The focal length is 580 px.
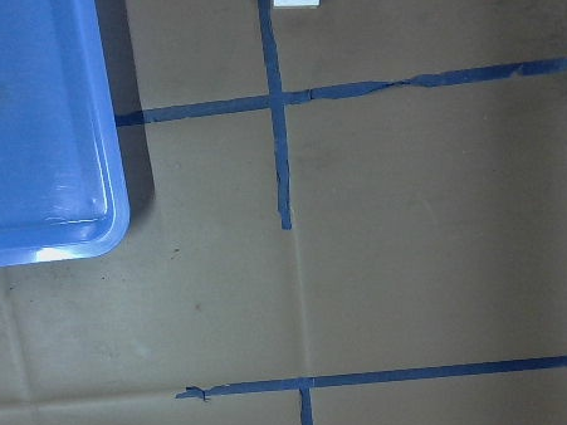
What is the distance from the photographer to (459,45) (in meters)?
0.441

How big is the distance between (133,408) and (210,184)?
0.708 ft

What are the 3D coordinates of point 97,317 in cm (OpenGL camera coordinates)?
(-16.0, -9.0, -48.7)

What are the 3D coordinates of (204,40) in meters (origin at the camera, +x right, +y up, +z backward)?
(-0.060, 0.129, -0.439)

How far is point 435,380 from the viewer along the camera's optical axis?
1.642 feet

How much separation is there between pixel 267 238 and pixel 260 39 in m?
0.154

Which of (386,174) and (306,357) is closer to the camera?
(386,174)

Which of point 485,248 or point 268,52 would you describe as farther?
point 485,248

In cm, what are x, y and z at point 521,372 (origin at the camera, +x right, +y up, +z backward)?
(20.1, -13.6, -49.9)

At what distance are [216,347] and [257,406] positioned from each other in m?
0.066

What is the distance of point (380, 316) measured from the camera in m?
0.487

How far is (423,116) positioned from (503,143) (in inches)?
2.59

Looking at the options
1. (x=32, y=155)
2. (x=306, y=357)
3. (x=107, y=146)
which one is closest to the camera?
(x=107, y=146)

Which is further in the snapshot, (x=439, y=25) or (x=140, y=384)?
(x=140, y=384)

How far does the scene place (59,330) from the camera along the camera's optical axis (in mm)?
490

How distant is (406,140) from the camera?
0.456m

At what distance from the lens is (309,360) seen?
49.6cm

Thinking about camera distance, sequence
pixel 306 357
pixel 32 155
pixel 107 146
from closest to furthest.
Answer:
pixel 107 146 → pixel 32 155 → pixel 306 357

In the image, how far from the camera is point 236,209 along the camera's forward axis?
1.531 feet

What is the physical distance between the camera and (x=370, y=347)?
49.4 cm

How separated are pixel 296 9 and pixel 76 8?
156 millimetres

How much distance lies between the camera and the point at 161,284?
18.93 inches

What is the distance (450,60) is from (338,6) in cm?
9.2
